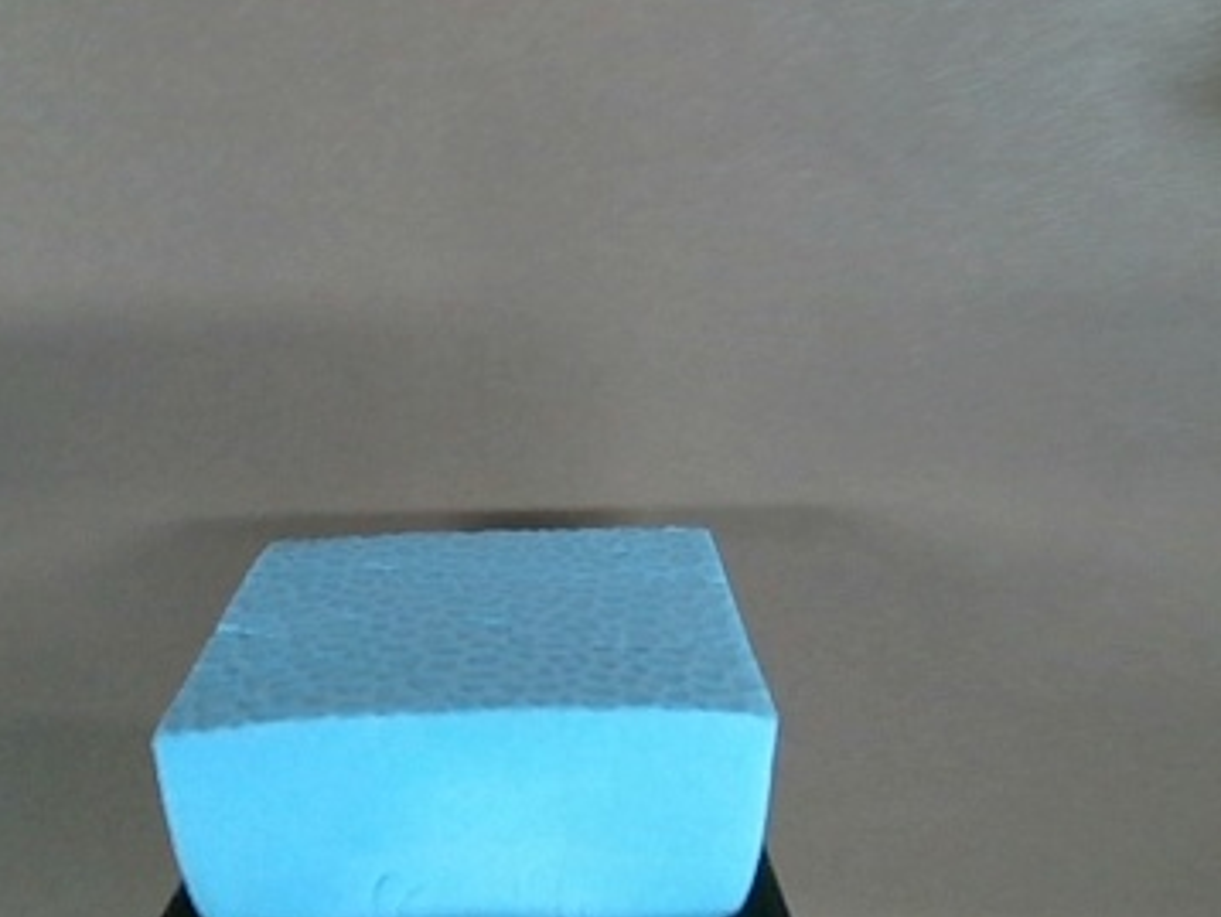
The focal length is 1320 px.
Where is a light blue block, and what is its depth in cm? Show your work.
Pixel: (465, 765)
Opposite edges: (182, 867), (752, 867)
Apparent size = 752 - 182 = 570 px
Physical size ≈ 5.5 cm
Distance = focal length * physical size / apparent size = 1320 * 5.5 / 570 = 12.7 cm
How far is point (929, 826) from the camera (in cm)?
22.8
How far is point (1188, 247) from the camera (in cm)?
21.5
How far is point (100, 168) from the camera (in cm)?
21.4
